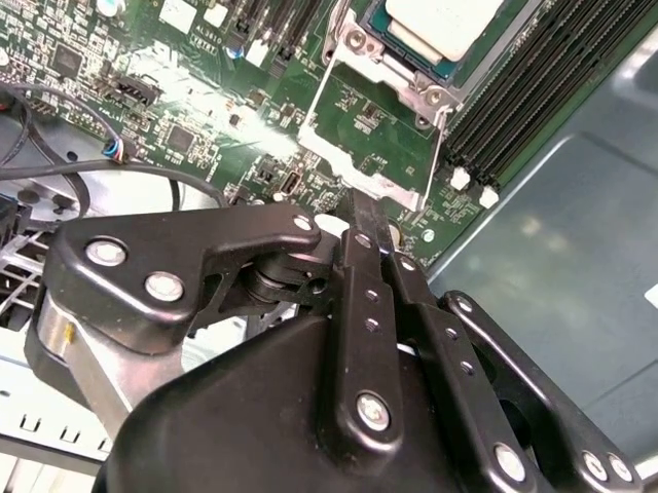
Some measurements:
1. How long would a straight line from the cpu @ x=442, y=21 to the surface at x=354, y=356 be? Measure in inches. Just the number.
6.4
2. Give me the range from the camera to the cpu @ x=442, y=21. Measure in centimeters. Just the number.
17.5
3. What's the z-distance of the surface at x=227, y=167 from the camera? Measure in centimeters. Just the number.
21.7
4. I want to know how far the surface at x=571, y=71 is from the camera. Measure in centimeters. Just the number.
19.3
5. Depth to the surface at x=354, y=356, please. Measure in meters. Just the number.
0.071
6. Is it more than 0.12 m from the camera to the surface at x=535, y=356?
yes
